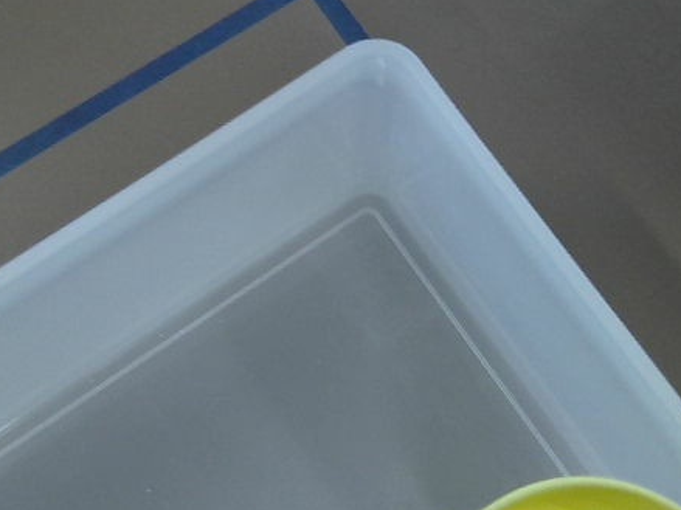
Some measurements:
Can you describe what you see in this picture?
I see one corner of a translucent plastic bin on a grey-brown surface marked with blue strips, with the curved edge of a yellow-green object at the bottom right.
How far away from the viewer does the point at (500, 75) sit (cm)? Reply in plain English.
The depth is 30.1 cm.
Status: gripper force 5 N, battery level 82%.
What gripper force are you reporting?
My gripper force is 5 N.
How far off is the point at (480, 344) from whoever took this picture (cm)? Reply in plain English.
27.4 cm or so.
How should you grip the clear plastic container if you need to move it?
Firmly by its rim, keeping it level.
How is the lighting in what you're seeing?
The lighting is rather dim, with muted colours.
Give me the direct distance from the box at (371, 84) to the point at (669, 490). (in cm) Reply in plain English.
Best guess: 14.4 cm.
